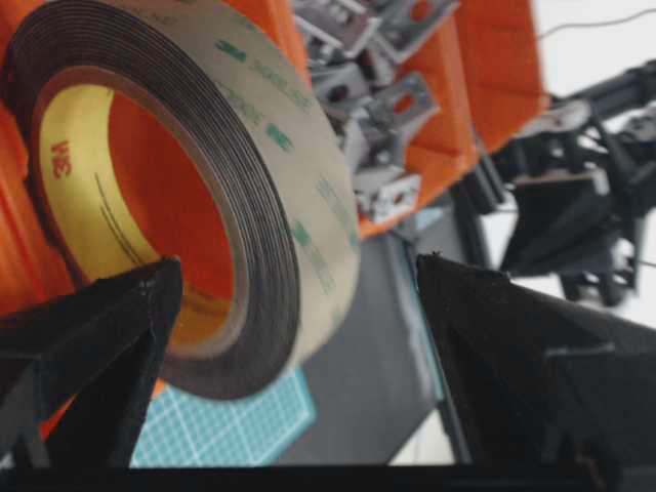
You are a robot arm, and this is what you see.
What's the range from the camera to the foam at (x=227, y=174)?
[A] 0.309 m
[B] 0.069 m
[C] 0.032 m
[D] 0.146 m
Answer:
D
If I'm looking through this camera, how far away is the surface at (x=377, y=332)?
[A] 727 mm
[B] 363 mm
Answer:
A
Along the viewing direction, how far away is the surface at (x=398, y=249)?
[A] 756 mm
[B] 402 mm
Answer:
A
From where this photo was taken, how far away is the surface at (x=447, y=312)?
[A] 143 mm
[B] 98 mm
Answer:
A
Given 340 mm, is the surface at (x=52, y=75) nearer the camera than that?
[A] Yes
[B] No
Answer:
A
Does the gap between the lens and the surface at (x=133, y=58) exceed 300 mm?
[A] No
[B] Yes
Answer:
A
